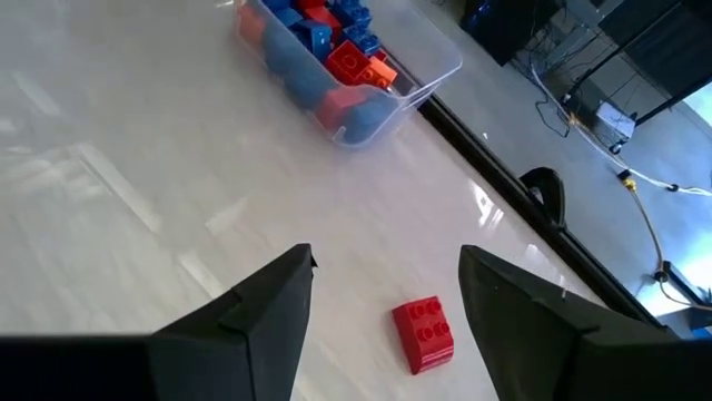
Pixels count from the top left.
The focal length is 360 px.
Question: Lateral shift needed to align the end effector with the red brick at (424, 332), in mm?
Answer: right: 40

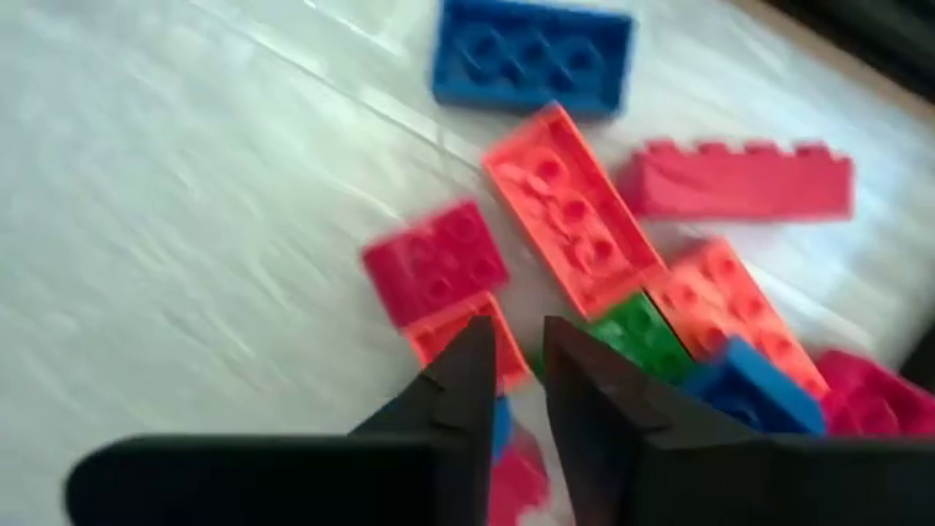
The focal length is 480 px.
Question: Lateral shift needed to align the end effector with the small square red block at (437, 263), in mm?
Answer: left: 20

